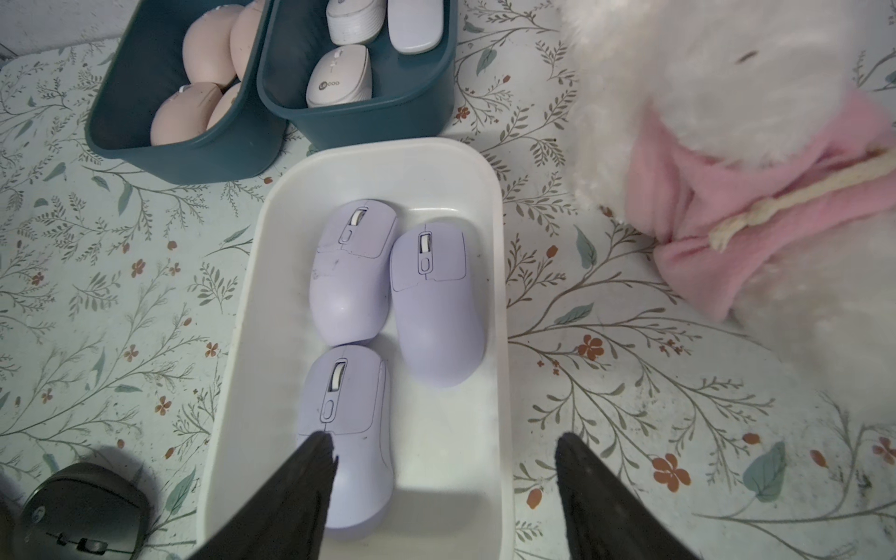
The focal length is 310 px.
**Question:** If the black mouse seen at column 85, row 512 slid sideways at a constant speed, which way, right or left, would get it out of the photo later? Format: JSON
**Answer:** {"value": "right"}

**Question:** A pointer held at the lilac mouse seen at column 350, row 271 should indicate the black mouse seen at column 85, row 512. Which way in the image does it aim horizontally, right or left? Format: JSON
**Answer:** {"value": "left"}

**Question:** Cropping in from just one edge, from which edge, bottom or top, would the lilac mouse seen at column 350, row 271 survive longer than the black mouse seen at column 85, row 512? Format: JSON
**Answer:** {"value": "bottom"}

**Question:** If the photo is trimmed a little at a time from the bottom, which of the lilac mouse seen at column 350, row 271 or the black mouse seen at column 85, row 512 gets cut off first? Format: JSON
**Answer:** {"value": "the black mouse"}

